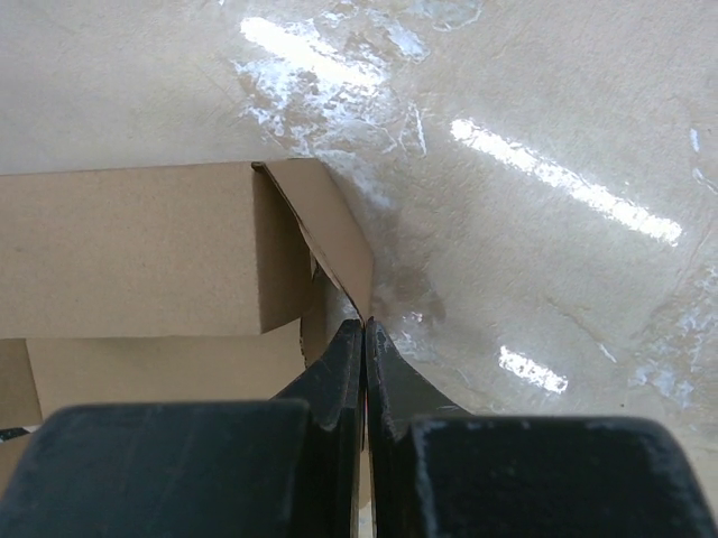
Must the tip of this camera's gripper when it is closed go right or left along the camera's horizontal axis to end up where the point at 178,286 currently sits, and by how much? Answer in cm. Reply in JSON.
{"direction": "left", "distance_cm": 5.3}

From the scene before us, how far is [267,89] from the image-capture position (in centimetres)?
21.1

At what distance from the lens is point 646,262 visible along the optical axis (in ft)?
0.640

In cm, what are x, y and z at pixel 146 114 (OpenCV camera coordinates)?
(-11.4, -8.3, 22.6)

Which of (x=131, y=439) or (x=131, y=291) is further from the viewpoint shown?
(x=131, y=291)

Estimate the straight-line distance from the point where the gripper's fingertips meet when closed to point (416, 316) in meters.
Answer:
0.076

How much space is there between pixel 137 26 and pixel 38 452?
0.247 m

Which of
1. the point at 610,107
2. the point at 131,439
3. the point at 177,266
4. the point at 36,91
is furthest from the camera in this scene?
the point at 36,91

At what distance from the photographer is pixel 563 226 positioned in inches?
7.83

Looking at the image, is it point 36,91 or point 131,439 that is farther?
point 36,91

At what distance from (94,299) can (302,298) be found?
0.070 m

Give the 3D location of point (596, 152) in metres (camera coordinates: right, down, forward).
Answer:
(0.099, -0.053, 0.190)

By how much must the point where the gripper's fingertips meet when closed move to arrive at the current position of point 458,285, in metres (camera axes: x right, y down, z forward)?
(0.045, -0.013, 0.064)

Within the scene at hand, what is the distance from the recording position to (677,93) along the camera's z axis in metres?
0.179

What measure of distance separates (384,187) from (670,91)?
4.94 inches

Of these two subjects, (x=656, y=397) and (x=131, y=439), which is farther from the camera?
(x=656, y=397)

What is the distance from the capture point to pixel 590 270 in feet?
0.658

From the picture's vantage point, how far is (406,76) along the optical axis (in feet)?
0.650

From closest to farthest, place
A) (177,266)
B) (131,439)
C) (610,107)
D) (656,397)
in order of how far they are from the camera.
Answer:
(131,439), (177,266), (610,107), (656,397)

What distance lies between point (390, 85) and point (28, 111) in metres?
0.200

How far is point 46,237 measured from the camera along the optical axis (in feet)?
0.430

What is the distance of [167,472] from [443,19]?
0.208 metres

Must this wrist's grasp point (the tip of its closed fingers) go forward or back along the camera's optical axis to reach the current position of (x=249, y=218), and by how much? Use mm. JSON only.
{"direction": "back", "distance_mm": 25}

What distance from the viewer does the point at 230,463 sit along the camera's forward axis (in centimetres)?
3.1

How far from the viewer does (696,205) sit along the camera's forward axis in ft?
0.612

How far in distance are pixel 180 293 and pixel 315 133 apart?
115 mm

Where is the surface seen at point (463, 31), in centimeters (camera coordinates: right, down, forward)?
(4.2, -10.6, 19.0)
